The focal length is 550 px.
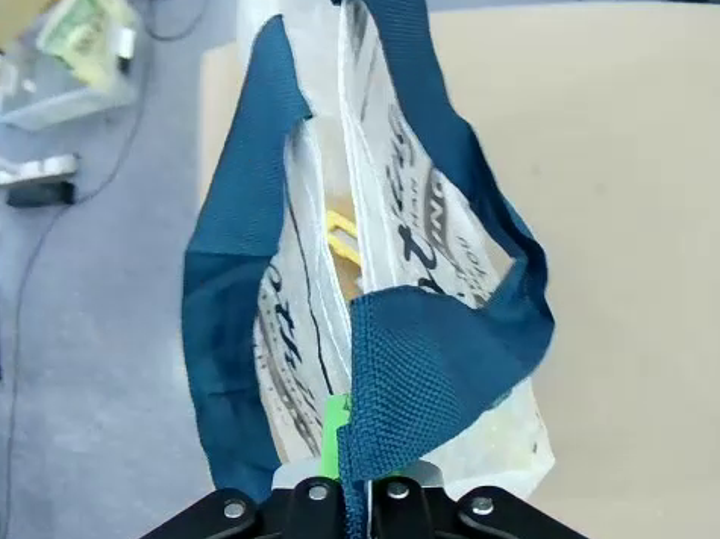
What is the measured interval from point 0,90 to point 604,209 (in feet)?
6.82

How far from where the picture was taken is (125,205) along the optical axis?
158.4 cm

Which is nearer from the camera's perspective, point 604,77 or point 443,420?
point 443,420

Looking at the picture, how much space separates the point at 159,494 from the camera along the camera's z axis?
1.45 metres

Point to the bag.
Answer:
(408, 233)

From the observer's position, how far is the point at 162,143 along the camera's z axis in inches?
62.08

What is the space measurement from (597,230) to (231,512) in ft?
1.42

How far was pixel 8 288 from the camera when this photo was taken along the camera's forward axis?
166.8 cm

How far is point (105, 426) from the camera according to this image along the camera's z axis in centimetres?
151.8

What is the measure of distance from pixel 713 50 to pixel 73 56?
1.67 metres

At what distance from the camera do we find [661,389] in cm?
42.3

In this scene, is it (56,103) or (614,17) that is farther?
(56,103)

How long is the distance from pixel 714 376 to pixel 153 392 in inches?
56.68

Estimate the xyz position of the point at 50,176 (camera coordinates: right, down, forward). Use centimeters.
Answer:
(-106.2, -32.4, 166.0)

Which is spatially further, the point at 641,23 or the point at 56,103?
the point at 56,103

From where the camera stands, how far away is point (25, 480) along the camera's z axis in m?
1.57

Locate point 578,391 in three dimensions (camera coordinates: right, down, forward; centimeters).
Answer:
(18.8, 10.5, 43.9)

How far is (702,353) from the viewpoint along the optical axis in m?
0.42
